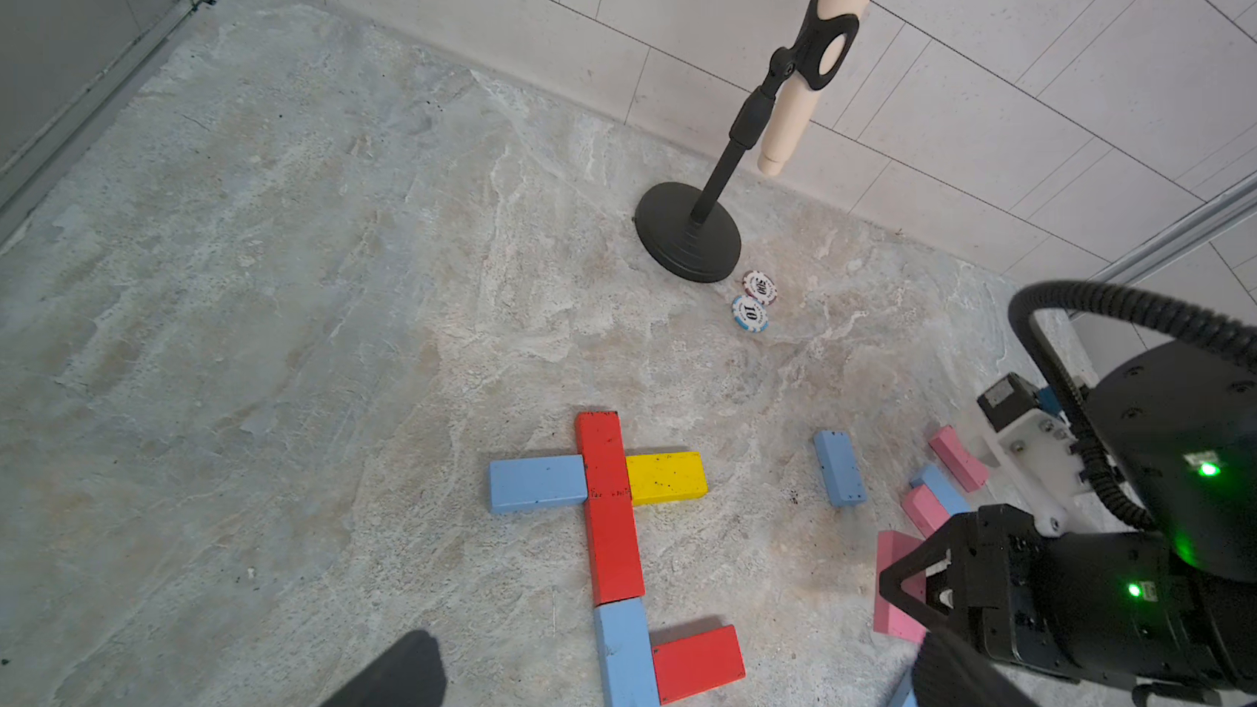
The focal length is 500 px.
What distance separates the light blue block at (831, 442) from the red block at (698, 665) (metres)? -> 0.21m
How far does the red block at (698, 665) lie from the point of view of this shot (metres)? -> 0.30m
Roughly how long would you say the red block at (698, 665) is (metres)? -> 0.06m
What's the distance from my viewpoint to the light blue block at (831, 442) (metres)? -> 0.43m
